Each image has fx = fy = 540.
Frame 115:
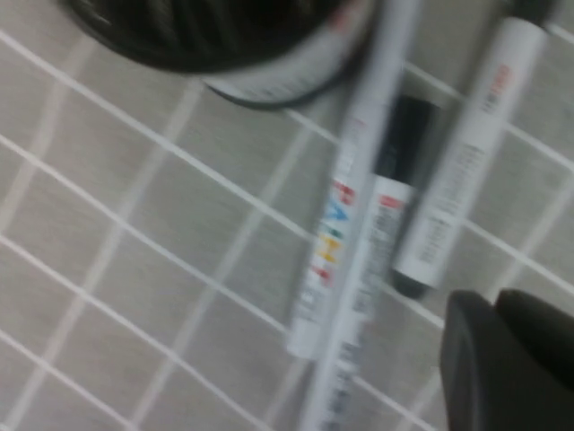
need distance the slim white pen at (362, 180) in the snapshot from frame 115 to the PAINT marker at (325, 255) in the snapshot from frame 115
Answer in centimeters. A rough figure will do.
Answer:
Somewhere around 3 cm.
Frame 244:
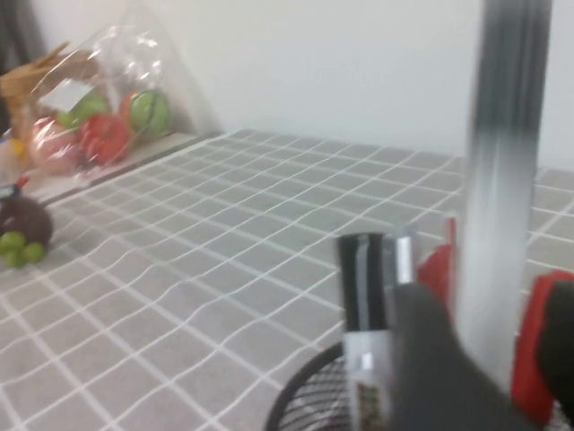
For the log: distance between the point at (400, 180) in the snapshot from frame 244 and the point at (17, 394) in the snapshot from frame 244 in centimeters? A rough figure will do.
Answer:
Around 42 cm.
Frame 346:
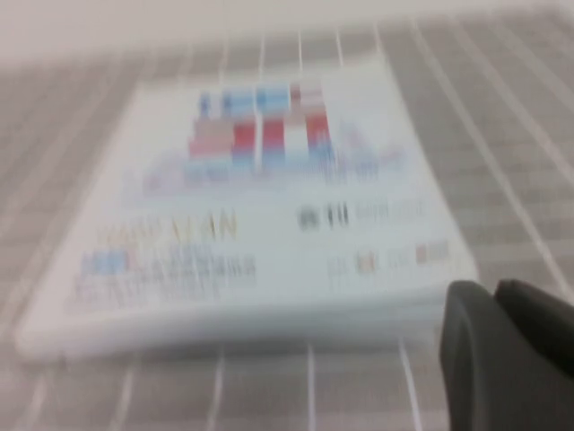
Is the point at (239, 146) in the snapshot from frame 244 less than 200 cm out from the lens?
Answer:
yes
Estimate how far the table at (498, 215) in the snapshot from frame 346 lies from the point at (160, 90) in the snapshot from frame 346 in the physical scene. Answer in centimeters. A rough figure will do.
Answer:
Approximately 29 cm.
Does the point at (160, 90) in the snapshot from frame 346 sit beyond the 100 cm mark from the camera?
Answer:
no
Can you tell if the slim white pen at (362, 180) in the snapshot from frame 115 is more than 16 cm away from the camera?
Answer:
yes
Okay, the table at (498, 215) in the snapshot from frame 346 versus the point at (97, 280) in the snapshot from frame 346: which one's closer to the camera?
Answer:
The point at (97, 280) in the snapshot from frame 346 is closest.
